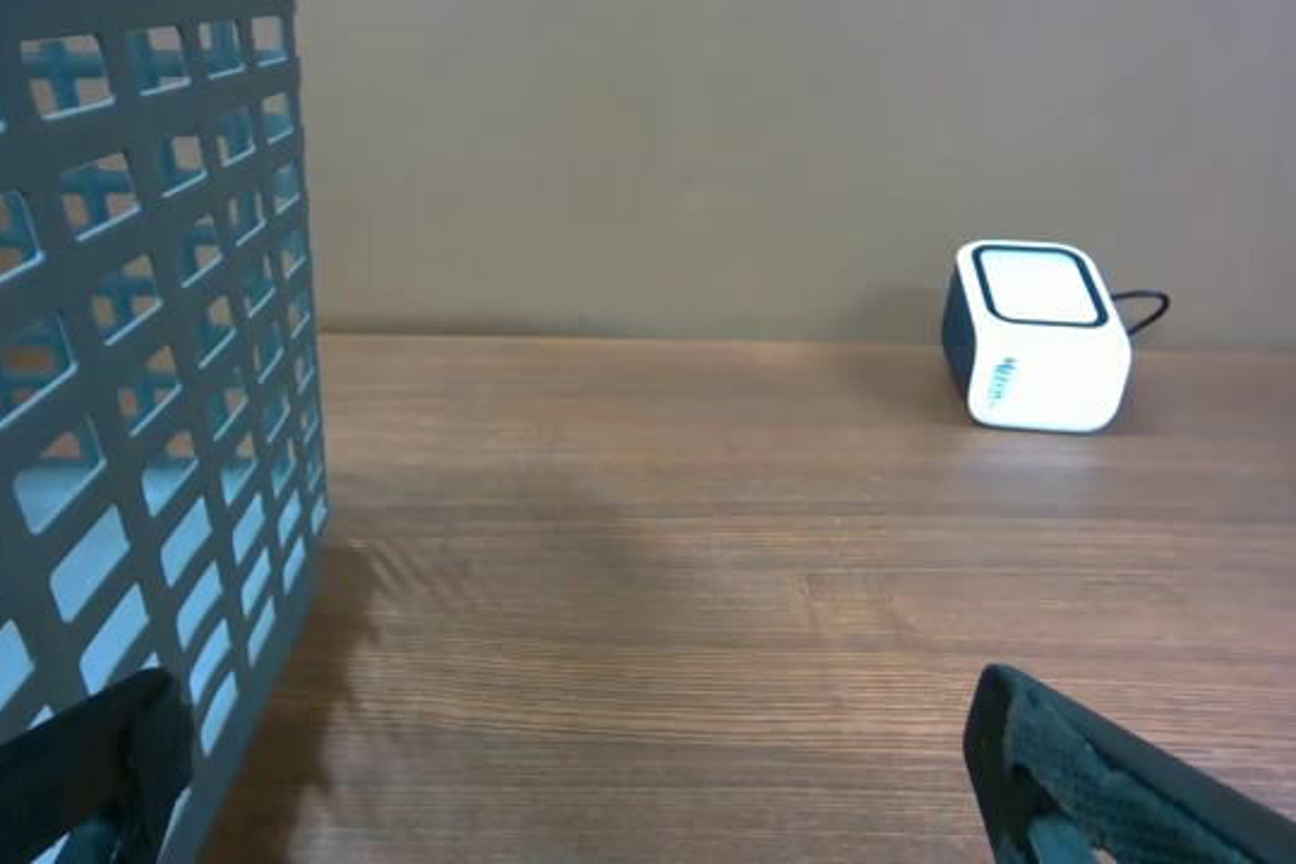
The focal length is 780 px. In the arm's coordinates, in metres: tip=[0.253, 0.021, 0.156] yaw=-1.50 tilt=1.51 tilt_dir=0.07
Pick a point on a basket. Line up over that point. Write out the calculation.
Basket: at (68, 500)
Where the gripper would land: below the picture
Gap right in the picture ≈ -0.101 m
Gap up in the picture ≈ 0.061 m
Picture right, in the arm's axes = (cos(yaw), sin(yaw)) = (cos(-1.50), sin(-1.50)) = (0.071, -0.997)
Picture up, in the arm's axes = (-sin(yaw), cos(yaw)) = (0.997, 0.071)
Move = gap right × picture right + gap up × picture up = -0.101 × (0.071, -0.997) + 0.061 × (0.997, 0.071) = (0.054, 0.105) m
Target = tip + move = (0.253, 0.021) + (0.054, 0.105) = (0.307, 0.126) m
Length of the move = √(0.054² + 0.105²) = 0.118 m
Lined up to begin with (within 0.02 m)? 0.118 ≥ 0.02, so no
